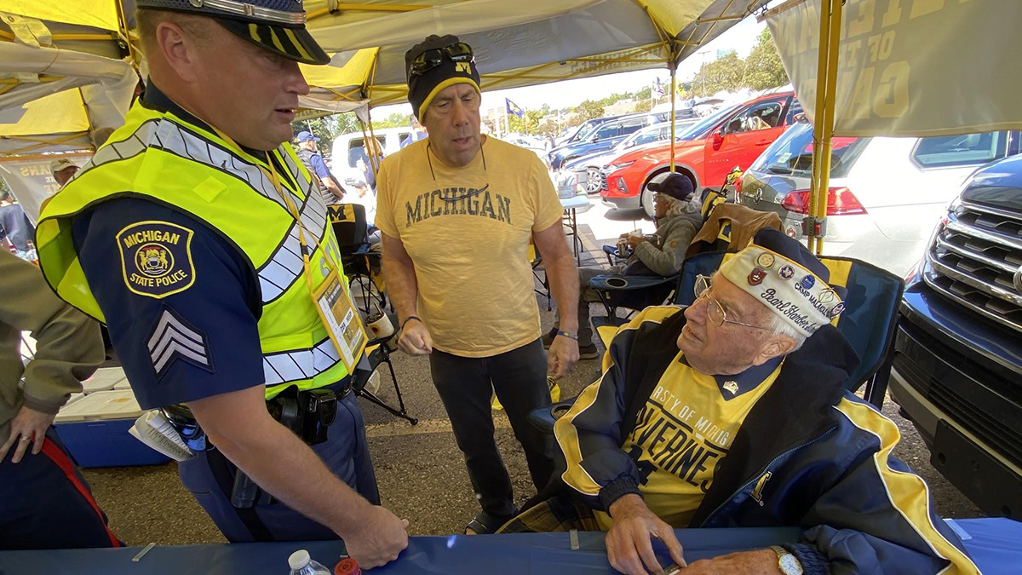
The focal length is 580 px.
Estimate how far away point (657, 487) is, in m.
1.109
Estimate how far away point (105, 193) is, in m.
0.693
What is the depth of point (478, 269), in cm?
141.0
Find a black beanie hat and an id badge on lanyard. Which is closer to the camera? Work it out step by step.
Black beanie hat: pixel (435, 75), depth ≈ 131.6 cm
Id badge on lanyard: pixel (330, 294), depth ≈ 91.2 cm
Compare the depths: 91.2 < 131.6
Closer to the camera: id badge on lanyard
